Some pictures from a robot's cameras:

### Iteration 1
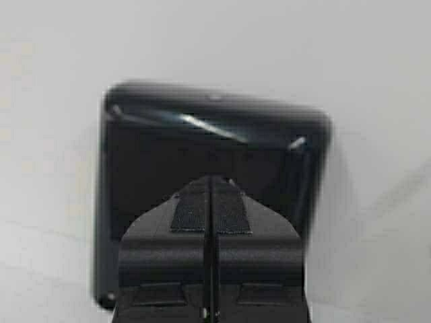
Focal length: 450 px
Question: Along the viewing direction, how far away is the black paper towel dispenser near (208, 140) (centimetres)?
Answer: 53.8cm

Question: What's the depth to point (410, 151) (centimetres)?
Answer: 64.0cm


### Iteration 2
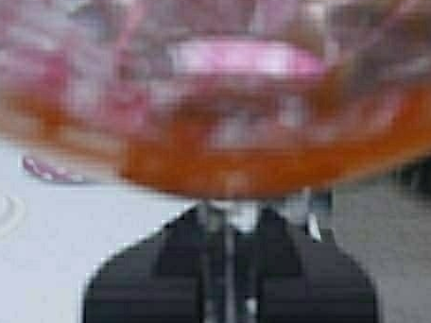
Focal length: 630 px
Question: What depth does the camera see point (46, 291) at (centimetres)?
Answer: 68.8cm

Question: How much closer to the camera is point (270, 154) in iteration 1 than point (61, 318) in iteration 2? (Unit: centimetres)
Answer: 10.8cm

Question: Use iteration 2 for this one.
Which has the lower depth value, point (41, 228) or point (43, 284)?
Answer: point (43, 284)

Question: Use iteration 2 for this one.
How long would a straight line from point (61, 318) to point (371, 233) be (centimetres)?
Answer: 191.7cm

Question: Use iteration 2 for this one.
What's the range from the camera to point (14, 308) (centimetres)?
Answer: 65.9cm

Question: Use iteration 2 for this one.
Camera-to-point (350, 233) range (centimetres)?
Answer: 240.5cm

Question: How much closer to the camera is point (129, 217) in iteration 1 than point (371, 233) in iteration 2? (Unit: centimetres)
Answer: 180.8cm

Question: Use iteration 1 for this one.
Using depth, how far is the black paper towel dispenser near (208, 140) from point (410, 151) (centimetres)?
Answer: 30.6cm

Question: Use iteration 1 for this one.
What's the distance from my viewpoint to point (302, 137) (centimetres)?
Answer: 53.5cm

